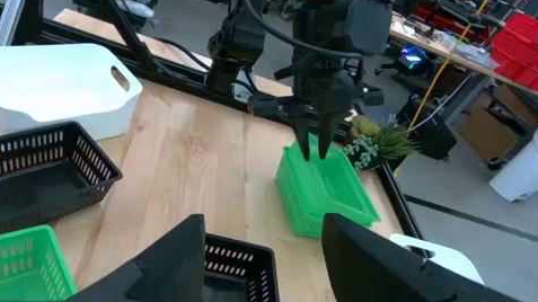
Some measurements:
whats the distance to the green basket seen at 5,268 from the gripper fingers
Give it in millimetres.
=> 323
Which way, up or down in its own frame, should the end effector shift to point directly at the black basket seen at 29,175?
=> down
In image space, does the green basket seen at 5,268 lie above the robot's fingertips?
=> Nope.
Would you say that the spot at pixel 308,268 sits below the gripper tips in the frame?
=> Yep.
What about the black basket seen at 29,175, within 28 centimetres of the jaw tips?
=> Nope.
